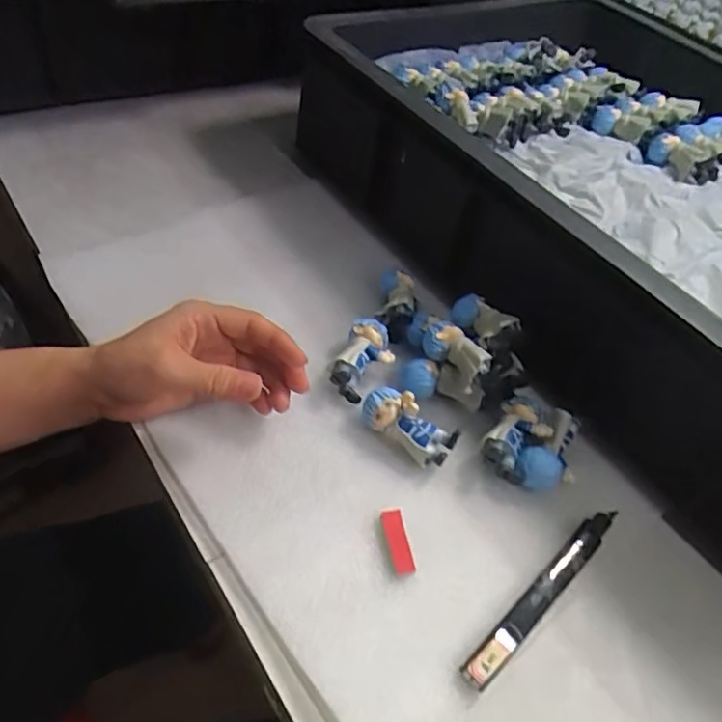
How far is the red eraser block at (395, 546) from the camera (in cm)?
33.7
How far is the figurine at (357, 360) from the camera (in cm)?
40.5
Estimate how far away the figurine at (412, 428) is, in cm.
37.3
